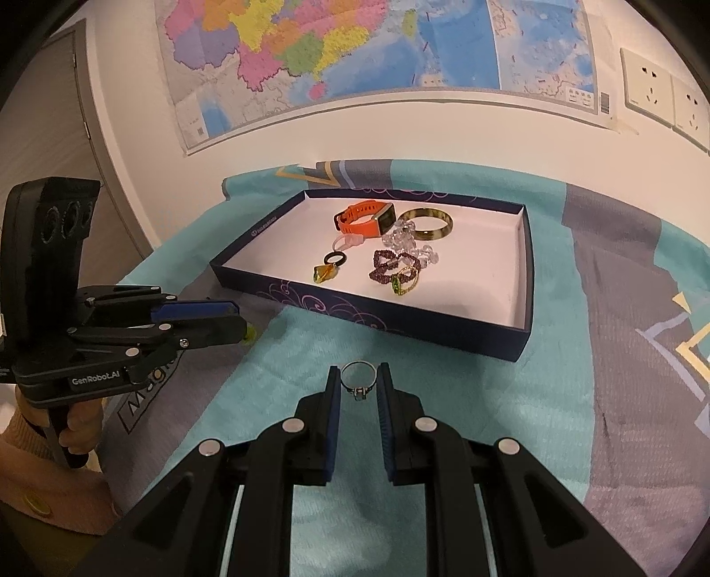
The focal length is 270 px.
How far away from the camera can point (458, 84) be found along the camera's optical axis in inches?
9.70

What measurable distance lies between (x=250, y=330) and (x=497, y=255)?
0.736ft

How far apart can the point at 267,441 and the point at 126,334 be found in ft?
0.313

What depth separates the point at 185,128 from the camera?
51.5cm

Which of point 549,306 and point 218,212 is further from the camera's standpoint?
point 218,212

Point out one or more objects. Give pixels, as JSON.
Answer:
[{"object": "silver ring", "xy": [357, 377]}]

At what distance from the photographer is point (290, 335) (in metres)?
0.211

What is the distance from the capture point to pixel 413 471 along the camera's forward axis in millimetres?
66

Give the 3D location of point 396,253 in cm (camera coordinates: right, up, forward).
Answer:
(4.0, 5.3, 26.2)

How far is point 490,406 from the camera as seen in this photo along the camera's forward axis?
139mm

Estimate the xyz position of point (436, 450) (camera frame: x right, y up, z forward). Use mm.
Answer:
(22, -40, 67)

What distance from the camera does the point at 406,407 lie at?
0.296 feet

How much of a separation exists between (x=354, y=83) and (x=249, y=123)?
259 millimetres

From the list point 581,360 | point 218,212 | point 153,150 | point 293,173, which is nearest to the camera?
point 581,360

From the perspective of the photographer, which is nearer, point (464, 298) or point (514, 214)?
point (464, 298)

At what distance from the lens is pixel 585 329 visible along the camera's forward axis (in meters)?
0.155

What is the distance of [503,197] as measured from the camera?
0.305 m

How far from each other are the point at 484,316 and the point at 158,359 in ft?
0.691
